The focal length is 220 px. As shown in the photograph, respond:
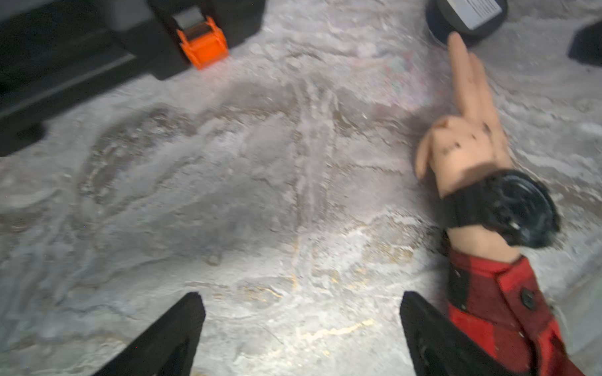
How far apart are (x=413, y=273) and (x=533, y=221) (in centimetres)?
9.9

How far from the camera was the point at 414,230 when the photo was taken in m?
0.22

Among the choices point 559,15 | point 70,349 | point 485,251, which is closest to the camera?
point 485,251

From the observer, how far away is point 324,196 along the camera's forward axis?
22.1cm

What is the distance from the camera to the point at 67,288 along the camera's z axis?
0.652ft

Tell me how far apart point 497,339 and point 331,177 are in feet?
0.55

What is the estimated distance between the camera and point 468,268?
17.6 cm

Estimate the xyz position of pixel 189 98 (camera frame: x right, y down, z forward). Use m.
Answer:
(-0.115, -0.086, 0.226)

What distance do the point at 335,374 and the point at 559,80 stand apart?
384 mm

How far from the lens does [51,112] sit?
183 millimetres

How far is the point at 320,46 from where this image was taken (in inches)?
9.53

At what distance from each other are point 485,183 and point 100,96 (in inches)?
13.82

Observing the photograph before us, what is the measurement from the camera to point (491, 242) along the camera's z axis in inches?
6.62

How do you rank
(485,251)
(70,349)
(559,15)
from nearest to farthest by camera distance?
(485,251) → (70,349) → (559,15)

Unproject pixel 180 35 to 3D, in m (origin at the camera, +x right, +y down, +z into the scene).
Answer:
(-0.099, -0.118, 0.180)

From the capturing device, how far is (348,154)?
227 mm

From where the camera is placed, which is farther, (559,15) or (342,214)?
(559,15)

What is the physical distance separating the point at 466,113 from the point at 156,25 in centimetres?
26.3

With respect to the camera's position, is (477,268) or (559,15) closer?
(477,268)

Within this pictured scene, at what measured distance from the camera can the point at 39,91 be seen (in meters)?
0.17

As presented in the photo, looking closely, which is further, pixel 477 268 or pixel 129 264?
pixel 129 264

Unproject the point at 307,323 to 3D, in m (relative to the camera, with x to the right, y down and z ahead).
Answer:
(0.006, 0.113, 0.205)

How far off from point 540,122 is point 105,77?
1.414 ft
